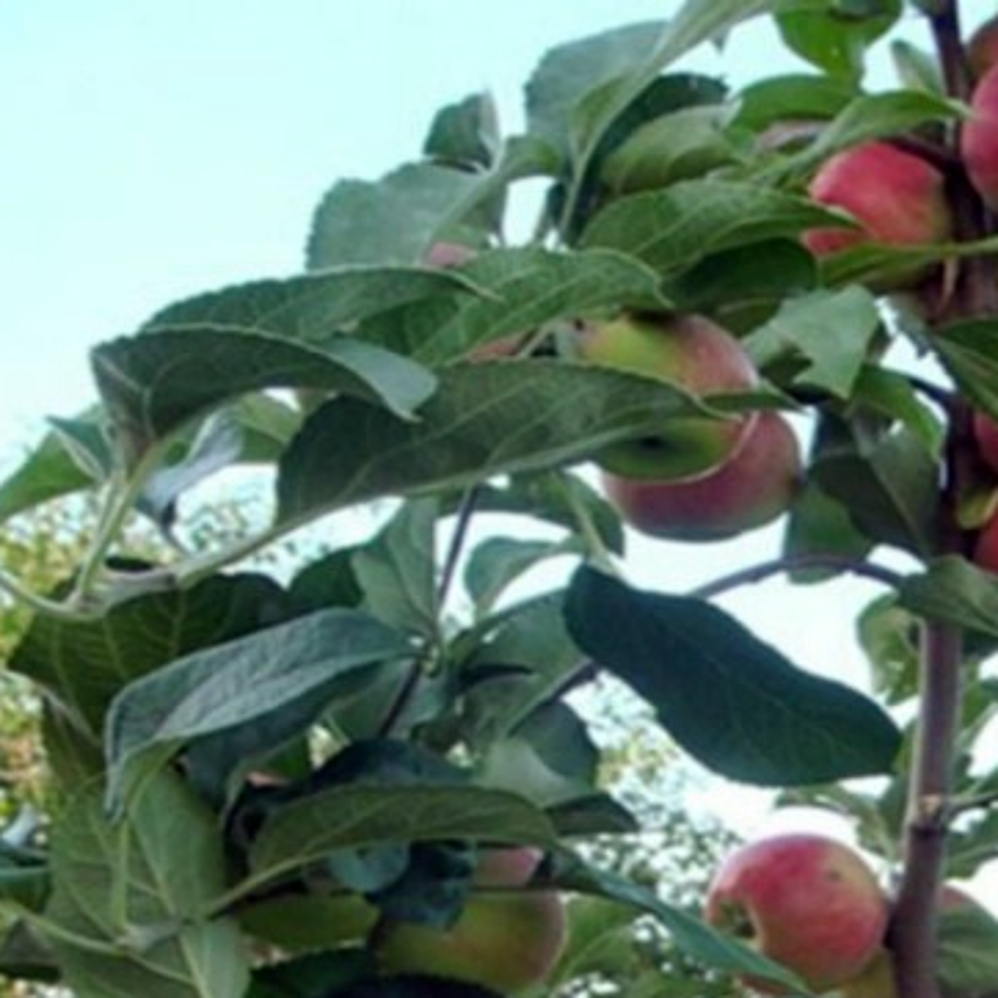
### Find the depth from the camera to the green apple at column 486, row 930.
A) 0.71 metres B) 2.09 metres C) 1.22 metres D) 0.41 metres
C)

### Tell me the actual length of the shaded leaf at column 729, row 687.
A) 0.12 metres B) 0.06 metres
A)

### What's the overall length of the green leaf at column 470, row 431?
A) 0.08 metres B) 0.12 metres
B)

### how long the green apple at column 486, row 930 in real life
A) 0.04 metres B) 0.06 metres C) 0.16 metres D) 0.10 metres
B)

